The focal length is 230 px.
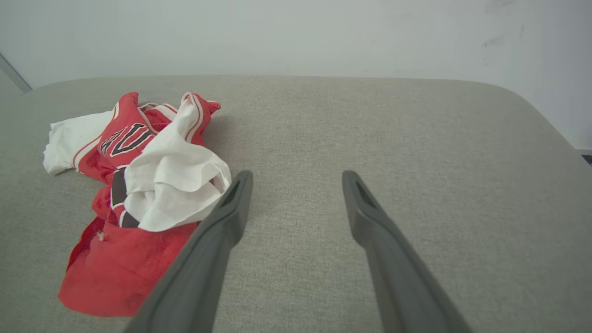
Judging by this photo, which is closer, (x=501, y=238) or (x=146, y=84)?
(x=501, y=238)

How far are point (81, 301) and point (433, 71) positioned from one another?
728 mm

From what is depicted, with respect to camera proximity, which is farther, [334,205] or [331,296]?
[334,205]

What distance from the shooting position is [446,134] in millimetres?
301

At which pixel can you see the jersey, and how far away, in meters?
[138, 185], 0.182 meters

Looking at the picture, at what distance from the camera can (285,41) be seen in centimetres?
55.7

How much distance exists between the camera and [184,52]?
0.609m

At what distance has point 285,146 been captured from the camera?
0.955ft

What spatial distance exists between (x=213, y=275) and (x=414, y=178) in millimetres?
245

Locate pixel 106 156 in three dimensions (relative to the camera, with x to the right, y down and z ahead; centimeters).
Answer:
(-18.9, -0.8, 22.2)

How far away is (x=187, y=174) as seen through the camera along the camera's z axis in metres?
0.197

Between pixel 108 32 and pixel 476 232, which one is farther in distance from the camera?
pixel 108 32

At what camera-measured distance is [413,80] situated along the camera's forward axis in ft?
1.376

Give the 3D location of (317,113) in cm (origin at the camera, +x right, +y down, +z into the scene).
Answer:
(3.4, -7.7, 34.0)

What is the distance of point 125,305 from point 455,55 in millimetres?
725

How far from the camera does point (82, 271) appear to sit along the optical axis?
0.157 metres

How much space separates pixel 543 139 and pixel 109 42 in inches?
38.32

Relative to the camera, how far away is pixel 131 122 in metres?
0.259
